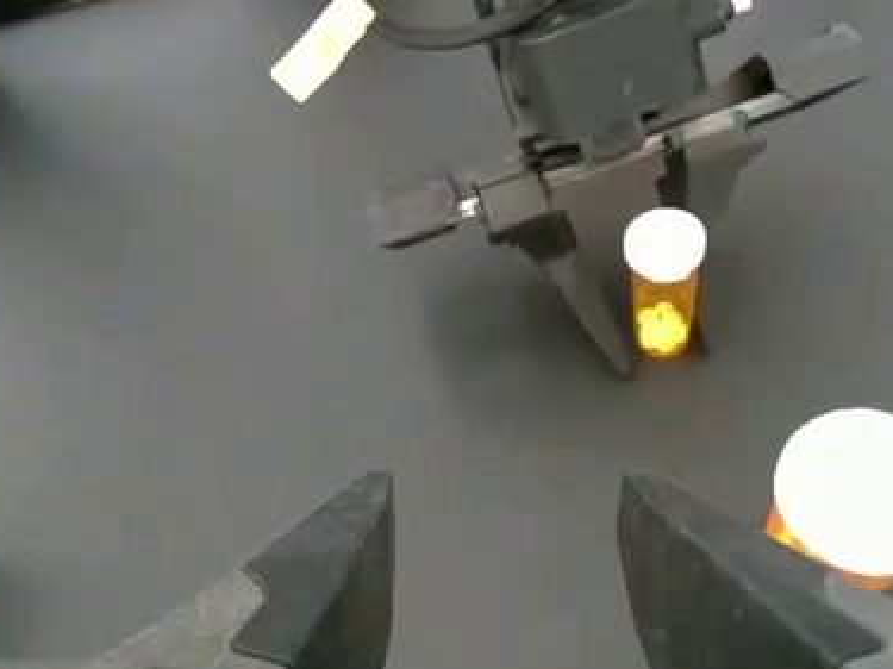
**Question:** If this photo were flipped upside down, would the small bottle near x=665, y=236 appear below the white cap near x=870, y=494?
[1] no
[2] yes
**Answer:** 2

**Question:** Keeping the white cap near x=870, y=494 visible while masking the small bottle near x=665, y=236, from which side of the image should a card slide in: right or left?
[1] left
[2] right
**Answer:** 1

**Question:** To grab the white cap near x=870, y=494 from the side while staying clear of the small bottle near x=665, y=236, approach from its left or right side, camera's view?
[1] right
[2] left
**Answer:** 1

